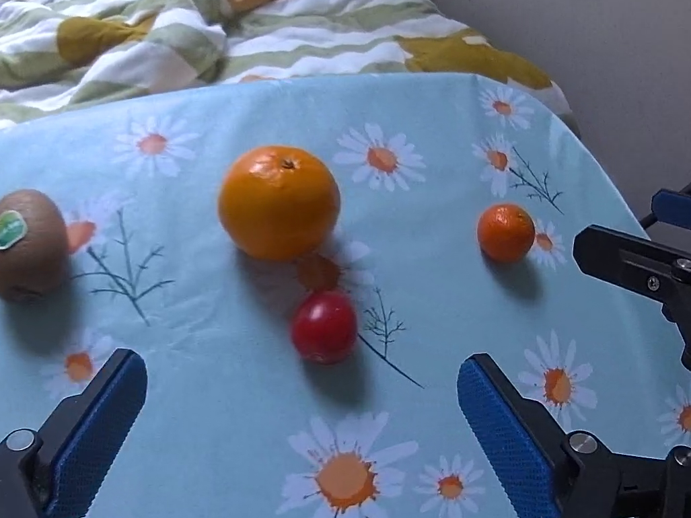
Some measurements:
If a pointer moved straight across the picture from right to left, would it pass the kiwi before the small red fruit @ (323, 323)?
no
Suppose a light puff of air blows the small red fruit @ (323, 323) slightly toward the camera's left. Do the small red fruit @ (323, 323) and the kiwi end up further apart or closer together?
closer together
If you read the image row by row starting at the bottom edge, which of the kiwi or the small red fruit @ (323, 323) comes up first?
the small red fruit
